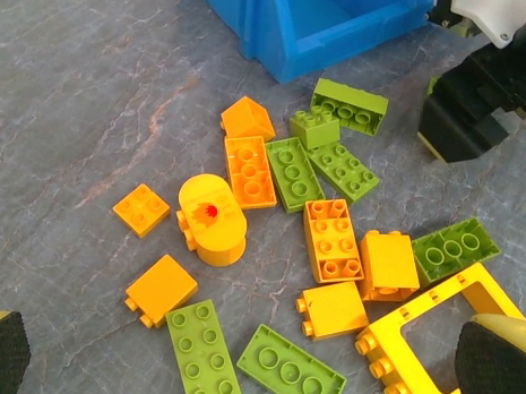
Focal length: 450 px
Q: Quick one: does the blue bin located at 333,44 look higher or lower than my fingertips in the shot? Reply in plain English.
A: In the shot, the blue bin located at 333,44 appears higher than the fingertips.
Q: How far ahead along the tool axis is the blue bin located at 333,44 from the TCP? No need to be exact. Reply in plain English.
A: The approach depth from the fingertips to the blue bin located at 333,44 is about 0.35 metres.
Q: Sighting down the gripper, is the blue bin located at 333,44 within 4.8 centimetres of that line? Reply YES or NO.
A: NO.
